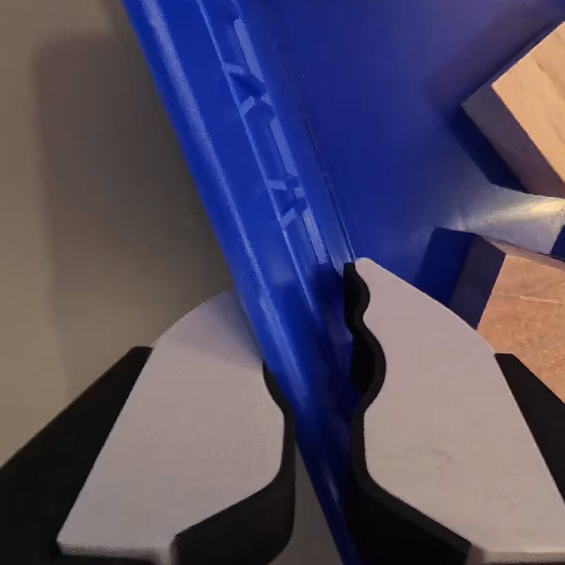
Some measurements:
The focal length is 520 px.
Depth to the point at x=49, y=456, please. Looks like 3.0 in.
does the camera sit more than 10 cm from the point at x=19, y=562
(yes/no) No
